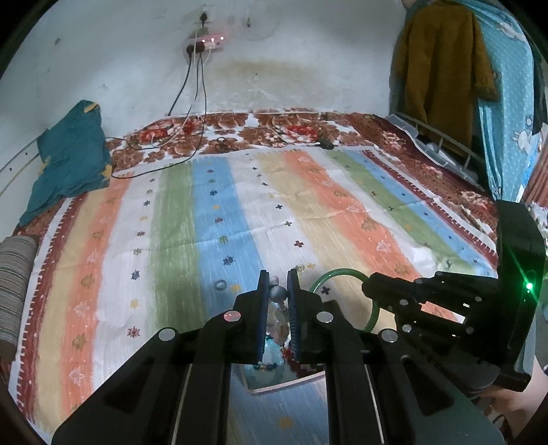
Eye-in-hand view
[request] Range to point 284,246?
[reply] 41.4cm
[request] Looking at this photo, what's the depth of point 457,226?
[reply] 51.8cm
[request] Tell me how far into the scene point 258,115 sits, measured from the camera.
[reply] 89.5cm
[request] Please tell me whether point 114,339 or point 381,103 is farther from the camera.
[reply] point 381,103
[request] how far away is point 175,292 from the camera in this shot
[reply] 31.4cm
[request] Range to point 120,207?
[reply] 45.8cm
[request] Measure point 258,115 to point 457,226, straight line.
[reply] 95.0cm
